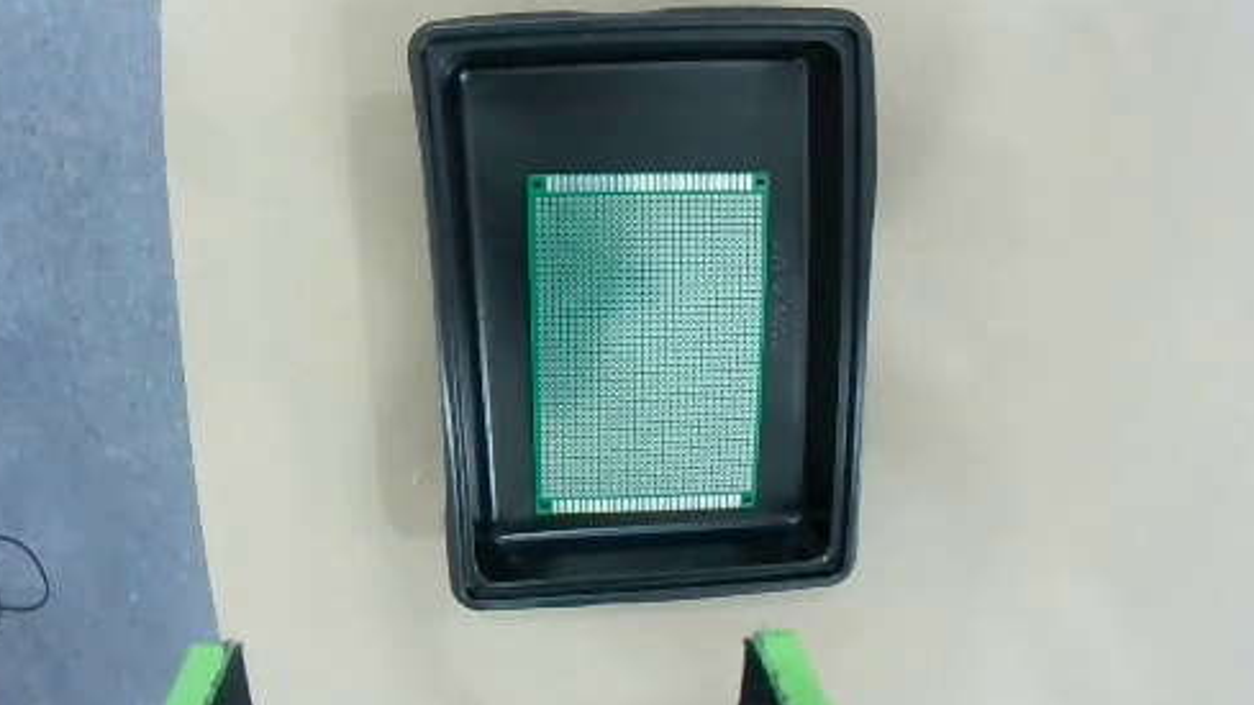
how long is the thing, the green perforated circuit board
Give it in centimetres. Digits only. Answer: 11.8
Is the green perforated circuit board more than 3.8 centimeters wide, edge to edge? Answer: yes
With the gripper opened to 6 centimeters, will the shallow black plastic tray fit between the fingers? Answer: no
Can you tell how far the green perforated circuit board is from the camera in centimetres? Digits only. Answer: 30.1
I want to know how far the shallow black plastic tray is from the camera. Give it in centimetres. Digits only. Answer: 28.4
